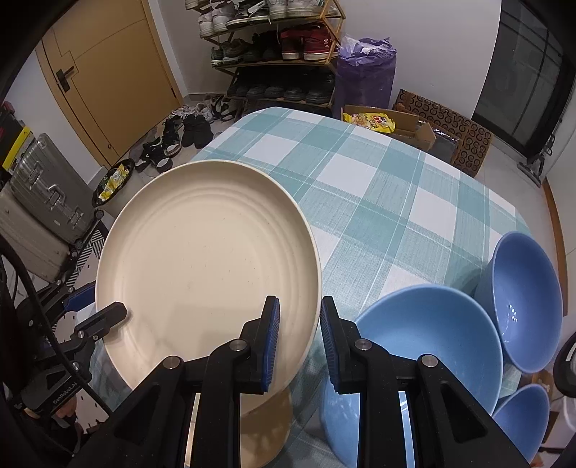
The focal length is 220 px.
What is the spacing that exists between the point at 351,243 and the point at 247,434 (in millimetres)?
260

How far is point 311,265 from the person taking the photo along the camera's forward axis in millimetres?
139

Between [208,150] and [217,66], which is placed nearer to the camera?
[208,150]

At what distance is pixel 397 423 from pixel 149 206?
223 mm

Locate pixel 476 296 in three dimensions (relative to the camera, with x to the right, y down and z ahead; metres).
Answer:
(0.210, 0.056, 0.195)

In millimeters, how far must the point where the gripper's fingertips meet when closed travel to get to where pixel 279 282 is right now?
29

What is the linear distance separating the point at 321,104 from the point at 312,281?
3.114 feet

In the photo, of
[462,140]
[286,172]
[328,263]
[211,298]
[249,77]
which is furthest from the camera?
[249,77]

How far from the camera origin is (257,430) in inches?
6.65

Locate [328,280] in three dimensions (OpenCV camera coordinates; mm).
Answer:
(35, 37, 256)

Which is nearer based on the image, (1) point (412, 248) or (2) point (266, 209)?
(2) point (266, 209)

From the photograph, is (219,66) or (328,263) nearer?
(328,263)

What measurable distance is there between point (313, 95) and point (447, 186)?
0.776m

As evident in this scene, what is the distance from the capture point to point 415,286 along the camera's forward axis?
156 mm

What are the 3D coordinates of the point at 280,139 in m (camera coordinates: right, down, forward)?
(-0.035, -0.209, 0.384)

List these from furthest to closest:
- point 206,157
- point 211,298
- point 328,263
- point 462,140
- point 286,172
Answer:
point 462,140 > point 206,157 > point 286,172 > point 328,263 > point 211,298

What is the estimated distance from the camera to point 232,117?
120.6 centimetres

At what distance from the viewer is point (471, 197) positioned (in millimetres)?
297

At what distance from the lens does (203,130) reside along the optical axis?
3.599 ft

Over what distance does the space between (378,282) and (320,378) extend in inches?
5.06

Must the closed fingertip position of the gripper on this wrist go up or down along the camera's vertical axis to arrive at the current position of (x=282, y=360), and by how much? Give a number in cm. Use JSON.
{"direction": "down", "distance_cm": 3.4}

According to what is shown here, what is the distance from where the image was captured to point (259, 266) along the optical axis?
6.20 inches

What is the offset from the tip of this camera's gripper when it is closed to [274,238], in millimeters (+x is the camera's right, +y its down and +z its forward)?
(-19, -44, 30)

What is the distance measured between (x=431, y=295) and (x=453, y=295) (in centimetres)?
2.1

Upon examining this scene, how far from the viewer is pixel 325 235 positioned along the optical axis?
0.283m

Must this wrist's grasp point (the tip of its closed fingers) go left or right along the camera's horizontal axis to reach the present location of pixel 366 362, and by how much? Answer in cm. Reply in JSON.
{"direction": "right", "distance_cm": 2.4}

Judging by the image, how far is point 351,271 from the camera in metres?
0.259
